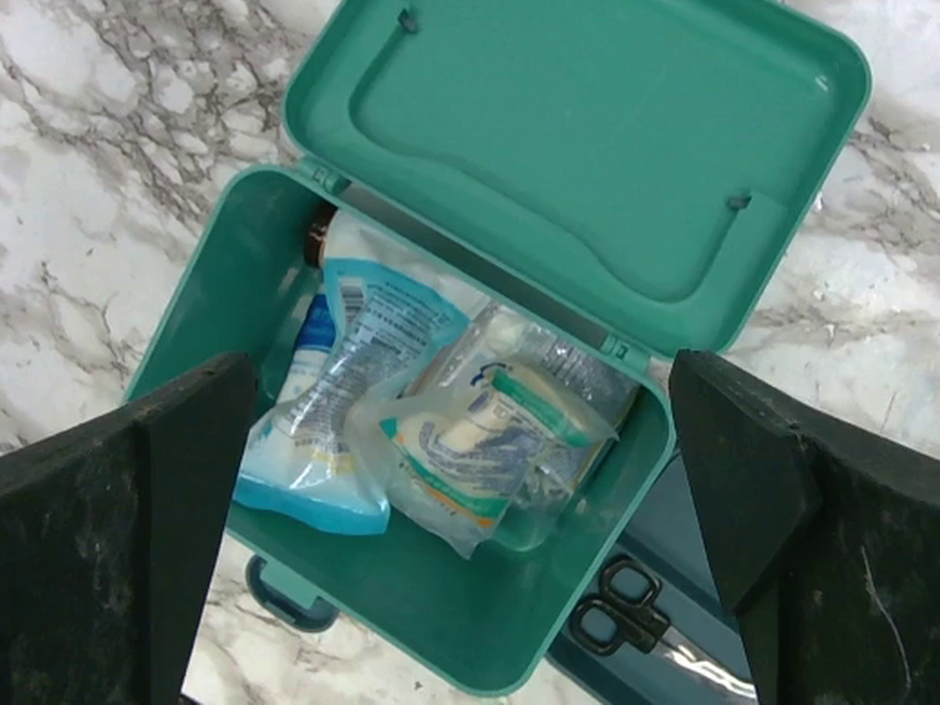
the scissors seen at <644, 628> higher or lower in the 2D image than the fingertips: lower
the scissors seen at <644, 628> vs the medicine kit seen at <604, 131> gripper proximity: the medicine kit
